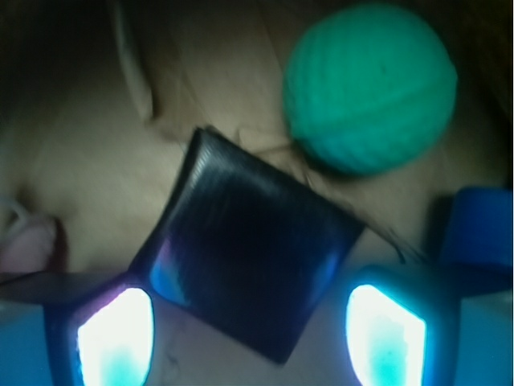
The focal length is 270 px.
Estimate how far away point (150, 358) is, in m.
0.08
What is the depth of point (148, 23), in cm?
8.4
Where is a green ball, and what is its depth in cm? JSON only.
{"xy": [370, 80], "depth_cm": 5.2}
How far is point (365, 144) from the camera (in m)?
0.06
